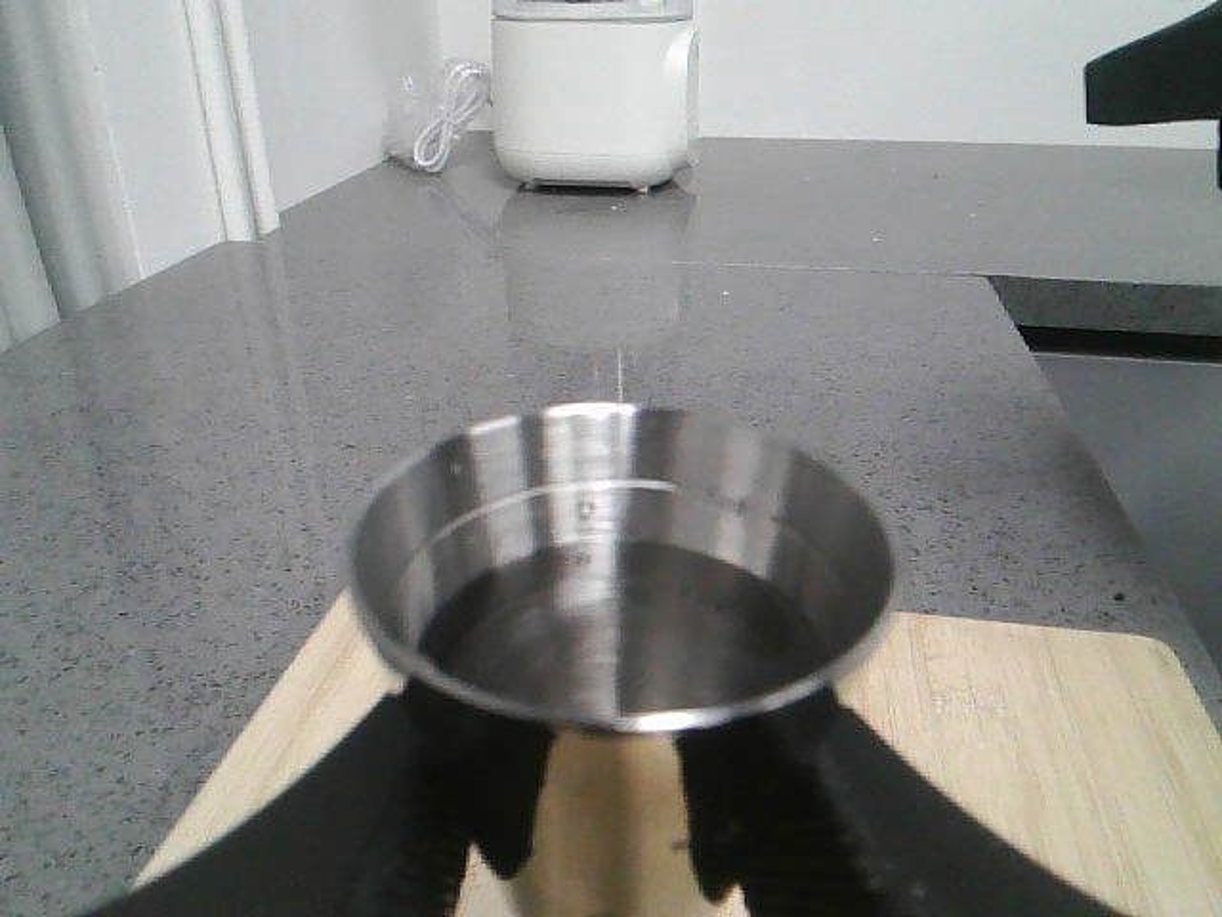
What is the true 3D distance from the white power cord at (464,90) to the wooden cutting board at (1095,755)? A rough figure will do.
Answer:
The white power cord at (464,90) and the wooden cutting board at (1095,755) sit about 1018 mm from each other.
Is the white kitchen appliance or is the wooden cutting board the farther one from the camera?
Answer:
Seen from the camera, of the white kitchen appliance and the wooden cutting board the further one is the white kitchen appliance.
